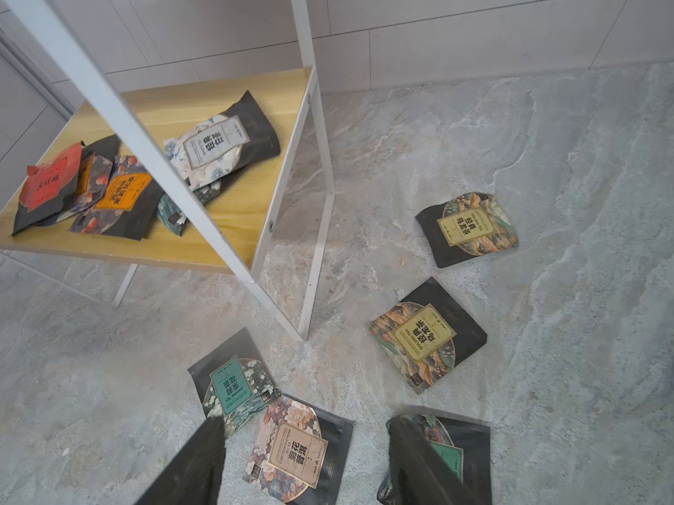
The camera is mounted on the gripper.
The distance from the camera to the pink-labelled bag located at (299,450) is 0.261 m.
The distance from the camera to the teal-labelled bag located at (232,389) is 0.294 m.
The distance from the camera to the point at (52,403) is 0.318 m.
The distance from the camera to the point at (98,392) is 0.318 m.
The distance from the camera to the point at (238,68) is 0.517 m.
The distance from the camera to the point at (617,402) is 0.255 m.
The point at (616,404) has a depth from the camera of 0.254 m.
Of the point at (492,293) and the point at (556,464), the one sitting further away is the point at (492,293).
